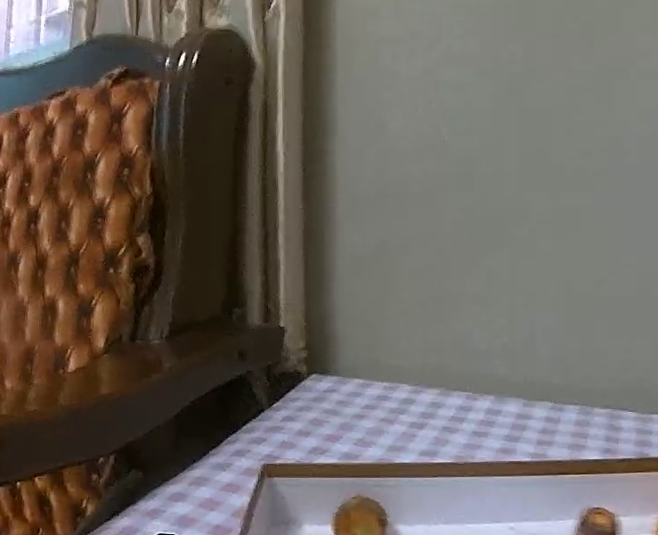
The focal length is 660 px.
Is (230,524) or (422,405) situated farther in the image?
(422,405)

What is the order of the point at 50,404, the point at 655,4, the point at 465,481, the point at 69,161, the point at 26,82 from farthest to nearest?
the point at 26,82 → the point at 69,161 → the point at 655,4 → the point at 50,404 → the point at 465,481

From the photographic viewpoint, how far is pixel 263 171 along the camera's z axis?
768 millimetres

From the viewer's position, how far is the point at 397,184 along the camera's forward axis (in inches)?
29.75

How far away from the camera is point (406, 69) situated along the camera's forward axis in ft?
2.416

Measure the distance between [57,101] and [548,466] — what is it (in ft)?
2.222

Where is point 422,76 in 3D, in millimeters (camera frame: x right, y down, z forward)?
(100, -218, 728)

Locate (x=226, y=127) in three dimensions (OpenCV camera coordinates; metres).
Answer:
(-0.115, -0.157, 0.726)

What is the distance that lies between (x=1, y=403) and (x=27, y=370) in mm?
266

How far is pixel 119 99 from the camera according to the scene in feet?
2.311

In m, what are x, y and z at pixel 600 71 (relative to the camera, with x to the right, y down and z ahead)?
(0.277, -0.216, 0.642)

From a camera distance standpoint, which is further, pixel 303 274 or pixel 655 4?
pixel 303 274

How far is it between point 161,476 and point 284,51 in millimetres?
479

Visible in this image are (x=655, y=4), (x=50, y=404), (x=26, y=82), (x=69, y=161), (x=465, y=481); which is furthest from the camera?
(x=26, y=82)

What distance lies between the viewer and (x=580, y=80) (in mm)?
653

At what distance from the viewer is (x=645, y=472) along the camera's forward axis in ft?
1.329

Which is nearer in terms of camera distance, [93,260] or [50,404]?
[50,404]

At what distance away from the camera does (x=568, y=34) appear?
0.653 meters

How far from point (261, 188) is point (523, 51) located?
1.087ft

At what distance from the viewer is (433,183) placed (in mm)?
737

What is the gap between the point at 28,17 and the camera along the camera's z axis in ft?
4.129

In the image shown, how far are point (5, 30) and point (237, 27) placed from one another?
853mm

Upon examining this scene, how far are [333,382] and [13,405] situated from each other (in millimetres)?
390
